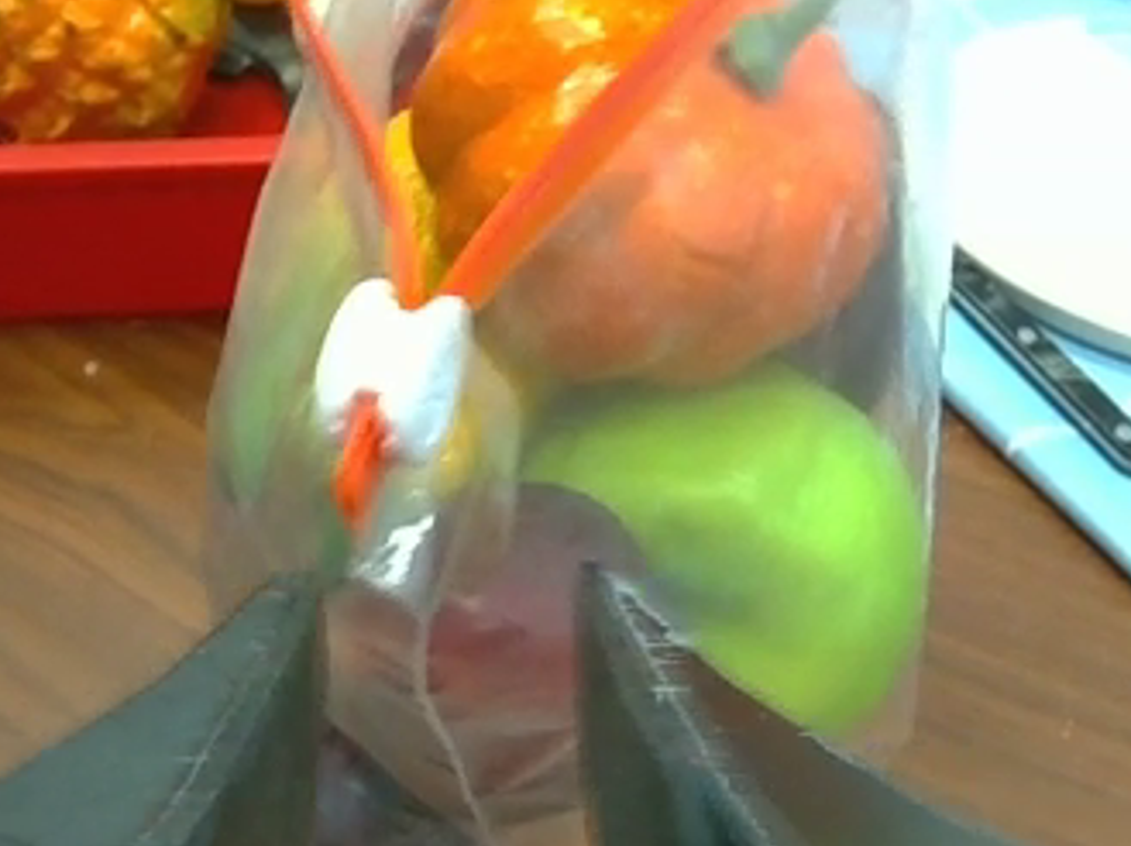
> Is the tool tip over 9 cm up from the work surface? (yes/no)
yes
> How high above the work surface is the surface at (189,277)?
2.4 cm
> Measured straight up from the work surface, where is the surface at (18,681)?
0.0 cm
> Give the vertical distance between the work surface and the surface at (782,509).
16.6 cm
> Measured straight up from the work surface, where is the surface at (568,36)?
21.1 cm
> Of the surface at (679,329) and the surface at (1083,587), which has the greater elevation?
the surface at (679,329)
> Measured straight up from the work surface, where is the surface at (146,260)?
3.3 cm
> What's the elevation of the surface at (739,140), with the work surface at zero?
21.0 cm
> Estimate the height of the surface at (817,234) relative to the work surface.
19.5 cm
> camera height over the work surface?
31.6 cm
